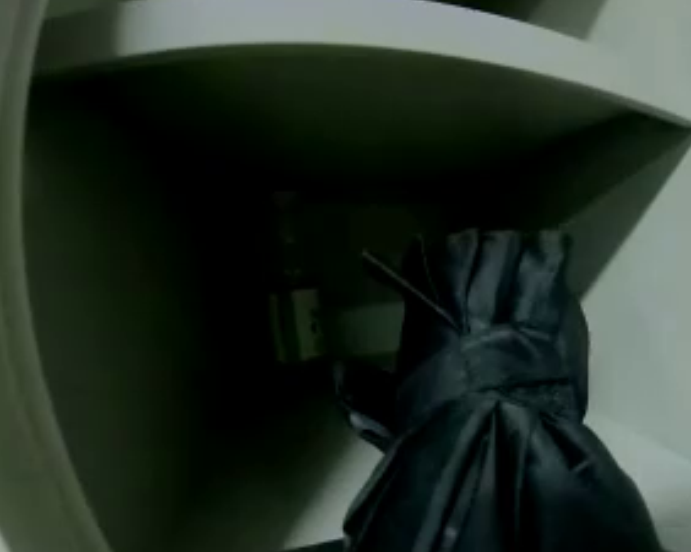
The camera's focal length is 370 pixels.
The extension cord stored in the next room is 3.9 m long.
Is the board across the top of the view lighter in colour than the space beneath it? Yes, the board is much paler than the dark space beneath it.
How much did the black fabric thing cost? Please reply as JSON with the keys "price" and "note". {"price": null, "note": "The price can't be told from the photo."}
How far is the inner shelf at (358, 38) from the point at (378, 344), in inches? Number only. 15.3
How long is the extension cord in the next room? 3.9 m
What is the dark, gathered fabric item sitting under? It is under a pale, curved-looking shelf board.
